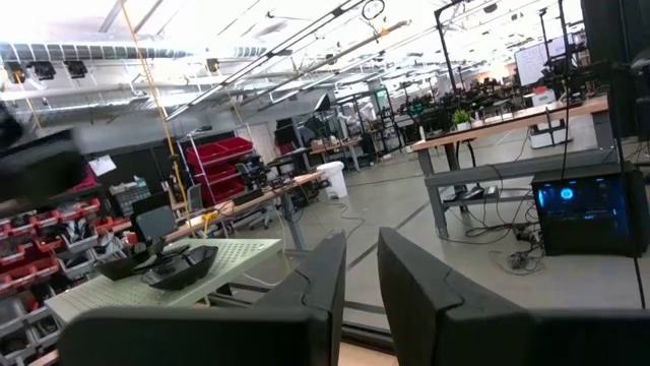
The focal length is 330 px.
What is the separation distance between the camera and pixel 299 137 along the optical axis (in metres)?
4.912

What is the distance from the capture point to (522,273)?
1924 mm

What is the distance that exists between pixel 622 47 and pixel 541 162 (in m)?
1.069

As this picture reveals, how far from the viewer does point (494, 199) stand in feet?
8.490

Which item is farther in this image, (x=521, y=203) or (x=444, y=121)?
(x=521, y=203)

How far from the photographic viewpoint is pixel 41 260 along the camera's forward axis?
1785 mm

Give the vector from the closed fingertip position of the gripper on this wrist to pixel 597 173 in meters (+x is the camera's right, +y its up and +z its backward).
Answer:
(1.485, 0.084, -1.686)

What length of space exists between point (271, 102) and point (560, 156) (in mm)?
3888

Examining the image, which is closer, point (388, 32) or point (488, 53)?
point (488, 53)

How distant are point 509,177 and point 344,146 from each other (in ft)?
10.254

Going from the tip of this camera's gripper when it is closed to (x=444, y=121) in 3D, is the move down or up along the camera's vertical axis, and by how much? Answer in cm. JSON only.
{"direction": "up", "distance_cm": 49.4}

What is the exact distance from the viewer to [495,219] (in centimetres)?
273.8

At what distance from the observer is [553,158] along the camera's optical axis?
203.4cm

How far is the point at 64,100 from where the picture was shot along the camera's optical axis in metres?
3.805

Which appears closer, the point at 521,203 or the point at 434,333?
the point at 434,333

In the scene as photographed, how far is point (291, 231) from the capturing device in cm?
332.3

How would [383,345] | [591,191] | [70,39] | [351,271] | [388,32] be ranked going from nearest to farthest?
[383,345]
[591,191]
[351,271]
[70,39]
[388,32]

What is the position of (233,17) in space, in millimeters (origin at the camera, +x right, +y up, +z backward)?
(-1105, 1973, -3854)

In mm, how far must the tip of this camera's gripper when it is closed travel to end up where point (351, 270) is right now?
2670

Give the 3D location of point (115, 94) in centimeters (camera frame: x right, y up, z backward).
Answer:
(-263.8, 113.6, -406.4)

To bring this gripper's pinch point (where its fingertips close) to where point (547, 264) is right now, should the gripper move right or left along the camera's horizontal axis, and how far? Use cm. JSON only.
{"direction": "right", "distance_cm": 130.5}

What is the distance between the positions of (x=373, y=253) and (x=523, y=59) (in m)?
2.204

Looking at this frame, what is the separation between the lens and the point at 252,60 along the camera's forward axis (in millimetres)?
4674

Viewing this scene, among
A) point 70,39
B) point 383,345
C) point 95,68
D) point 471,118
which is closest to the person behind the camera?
point 383,345

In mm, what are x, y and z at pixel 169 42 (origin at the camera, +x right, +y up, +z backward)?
(-1752, 1587, -3624)

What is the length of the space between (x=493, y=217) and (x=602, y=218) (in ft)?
3.195

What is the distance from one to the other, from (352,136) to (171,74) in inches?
106.95
